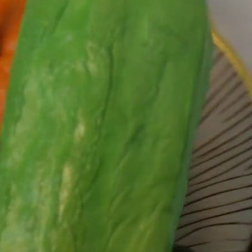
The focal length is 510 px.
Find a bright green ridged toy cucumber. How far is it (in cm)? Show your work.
Position in the image: (96, 140)
Edge pixels: (0, 133), (188, 168)
Span in the image = √((188 - 0)² + (168 - 133)²) = 191 px
True span ≈ 3.8 cm
Depth = focal length × true span / span in the image = 510 × 3.8 / 191 = 10.1 cm
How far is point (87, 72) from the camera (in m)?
0.093
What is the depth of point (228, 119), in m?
0.193
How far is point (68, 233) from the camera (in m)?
0.094
